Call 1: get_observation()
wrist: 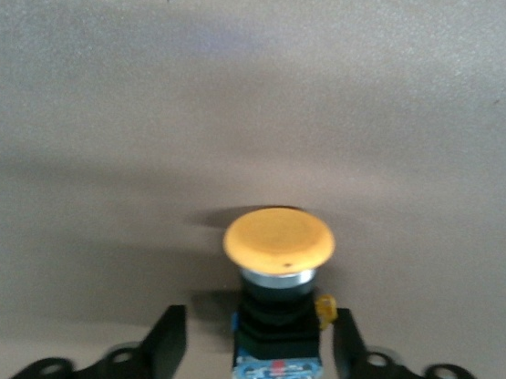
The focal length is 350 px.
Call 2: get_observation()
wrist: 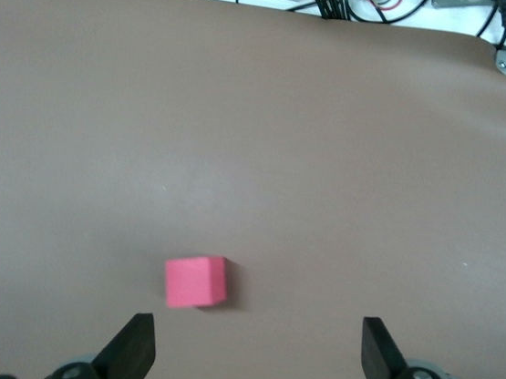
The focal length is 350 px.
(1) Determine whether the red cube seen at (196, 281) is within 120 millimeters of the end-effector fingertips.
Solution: No.
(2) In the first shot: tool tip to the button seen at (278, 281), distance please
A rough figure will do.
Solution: Something like 64 millimeters.
